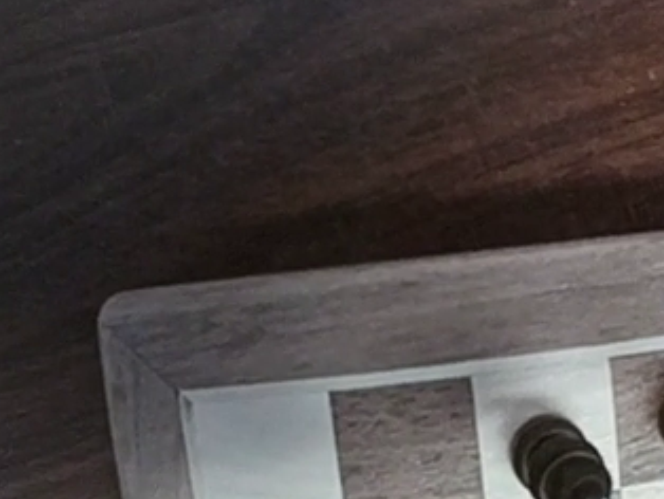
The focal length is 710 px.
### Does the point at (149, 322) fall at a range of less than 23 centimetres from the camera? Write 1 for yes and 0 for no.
1

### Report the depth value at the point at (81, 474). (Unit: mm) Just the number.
181

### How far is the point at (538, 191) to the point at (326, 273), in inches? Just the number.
2.4

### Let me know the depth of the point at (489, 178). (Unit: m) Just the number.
0.175

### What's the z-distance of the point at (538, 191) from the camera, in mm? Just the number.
173

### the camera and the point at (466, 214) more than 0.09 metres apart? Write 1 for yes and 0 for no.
1

